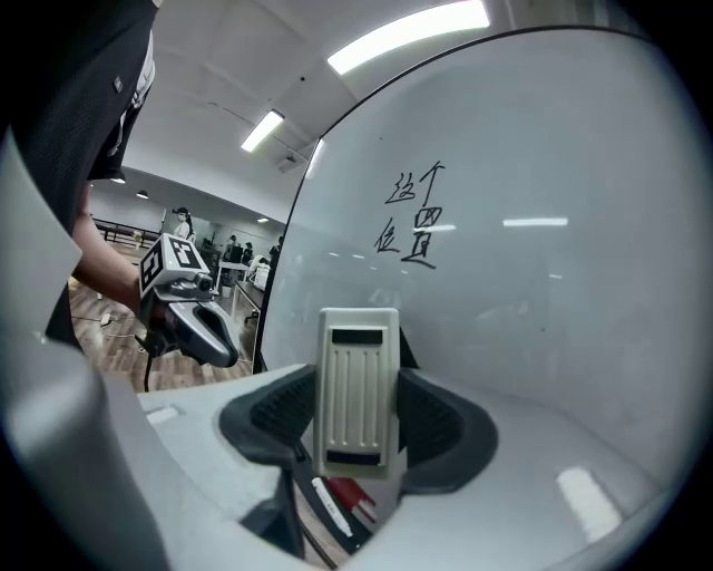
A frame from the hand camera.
Operator: Work out whether pixel (364, 182) or pixel (220, 252) is the more distant one.
Robot: Pixel (220, 252)
Operator: distance from camera to pixel (513, 335)?
Robot: Around 0.102 m
Operator: From this vantage point, how far off is the beige ribbed eraser at (360, 386)?
Robot: Around 0.092 m
Operator: camera to pixel (272, 194) distance pls
Robot: Around 3.666 m
Operator: Is pixel (491, 277) or is pixel (220, 376) the farther one from the camera?
Robot: Pixel (220, 376)
Operator: Compute the depth of pixel (510, 302) in camera coordinates.
Robot: Around 0.108 m
